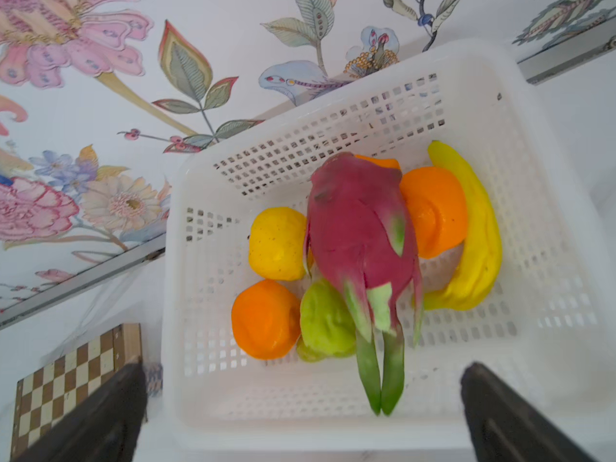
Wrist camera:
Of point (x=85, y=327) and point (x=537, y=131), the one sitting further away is point (x=85, y=327).
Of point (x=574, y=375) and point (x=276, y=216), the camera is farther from point (x=276, y=216).
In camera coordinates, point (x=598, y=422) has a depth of 185 mm.
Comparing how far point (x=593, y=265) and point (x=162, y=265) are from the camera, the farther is point (x=162, y=265).
